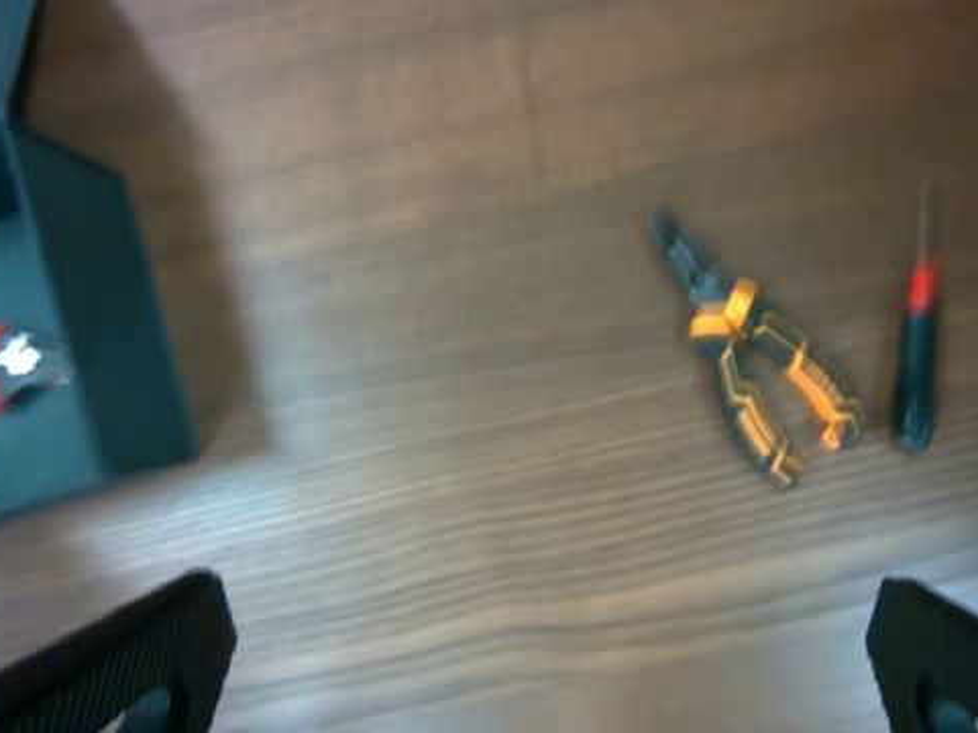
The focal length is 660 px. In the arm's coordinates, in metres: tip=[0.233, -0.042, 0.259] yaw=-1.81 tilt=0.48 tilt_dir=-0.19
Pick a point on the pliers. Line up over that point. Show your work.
Pliers: at (17, 357)
Spot straight below the gripper: (567, 454)
Error right in the image ≈ -0.312 m
Error up in the image ≈ 0.052 m
Image right, in the arm's axes = (cos(yaw), sin(yaw)) = (cos(-1.81), sin(-1.81)) = (-0.237, -0.972)
Image up, in the arm's axes = (-sin(yaw), cos(yaw)) = (0.972, -0.237)
Move = error right × image right + error up × image up = -0.312 × (-0.237, -0.972) + 0.052 × (0.972, -0.237) = (0.124, 0.291) m
Goal = tip + move = (0.233, -0.042) + (0.124, 0.291) = (0.357, 0.249) m
Distance to move = √(0.124² + 0.291²) = 0.316 m
Already lined up (within 0.02 m)? 0.316 ≥ 0.02, so no
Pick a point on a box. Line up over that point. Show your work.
Box: at (43, 255)
Spot straight below the gripper: (567, 454)
Error right in the image ≈ -0.246 m
Error up in the image ≈ 0.096 m
Image right, in the arm's axes = (cos(yaw), sin(yaw)) = (cos(-1.81), sin(-1.81)) = (-0.237, -0.972)
Image up, in the arm's axes = (-sin(yaw), cos(yaw)) = (0.972, -0.237)
Move = error right × image right + error up × image up = -0.246 × (-0.237, -0.972) + 0.096 × (0.972, -0.237) = (0.152, 0.216) m
Goal = tip + move = (0.233, -0.042) + (0.152, 0.216) = (0.385, 0.174) m
Distance to move = √(0.152² + 0.216²) = 0.264 m
Already lined up (within 0.02 m)? 0.264 ≥ 0.02, so no
